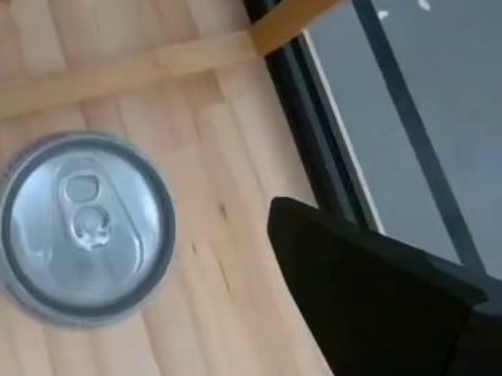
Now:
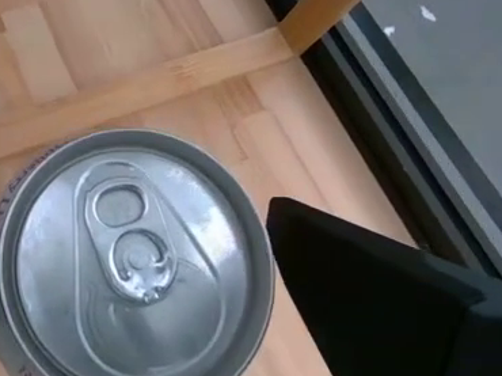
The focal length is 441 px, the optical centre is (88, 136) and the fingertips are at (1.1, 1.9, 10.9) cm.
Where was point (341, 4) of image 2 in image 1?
[304, 20]
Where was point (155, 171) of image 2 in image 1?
[110, 166]
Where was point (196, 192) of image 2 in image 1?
[136, 183]
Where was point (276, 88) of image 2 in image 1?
[236, 85]
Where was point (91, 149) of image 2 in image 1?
[69, 150]
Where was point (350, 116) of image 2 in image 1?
[294, 115]
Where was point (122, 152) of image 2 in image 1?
[89, 149]
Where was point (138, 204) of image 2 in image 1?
[95, 188]
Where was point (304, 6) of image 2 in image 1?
[273, 16]
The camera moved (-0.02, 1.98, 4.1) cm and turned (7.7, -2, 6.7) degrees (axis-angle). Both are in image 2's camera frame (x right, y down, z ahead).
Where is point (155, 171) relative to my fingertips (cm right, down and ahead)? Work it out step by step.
Match in image 1: (110, 166)
Lens distortion: small
Without the rotation = (110, 166) rotated by (-7.7, 2, -6.7) degrees = (133, 223)
Disparity in y = 223 - 171 = 52 px
Pixels from centre = 223 - 136 = 87 px
Depth = (focal length * move down - pixels from centre * move ahead) / disparity = (441 * 1.98 - 87 * 4.1) / 52 = (873.18 - 356.7) / 52 = 516.48 / 52 = 9.9 cm
Right of the camera = (x - centre x) * depth / focal length = (155 - 88) * 9.9 / 441 = 1.5 cm
Down from the camera = (y - centre y) * depth / focal length = (171 - 136) * 9.9 / 441 = 0.8 cm
From the fingertips = (right, down, depth) - fingertips = (1.5, 0.8, 9.9) - (1.1, 1.9, 10.9) = (0.4, -1.1, -1.0) cm
Is that point where the fingertips would close? maybe
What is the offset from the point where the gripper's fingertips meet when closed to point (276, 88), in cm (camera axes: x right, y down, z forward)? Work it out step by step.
Match in image 1: (236, 85)
Lens distortion: small
Without the rotation = (236, 85) rotated by (-7.7, 2, -6.7) degrees = (248, 126)
Disparity in y = 126 - 88 = 38 px
Pixels from centre = 126 - 136 = -10 px
Depth = (focal length * move down - pixels from centre * move ahead) / disparity = (441 * 1.98 - (-10) * 4.1) / 38 = (873.18 - (-41)) / 38 = 914.18 / 38 = 24.1 cm
Right of the camera = (x - centre x) * depth / focal length = (276 - 88) * 24.1 / 441 = 10.3 cm
Down from the camera = (y - centre y) * depth / focal length = (88 - 136) * 24.1 / 441 = -2.6 cm
From the fingertips = (right, down, depth) - fingertips = (10.3, -2.6, 24.1) - (1.1, 1.9, 10.9) = (9.2, -4.5, 13.2) cm
Is that point where the fingertips would close? no
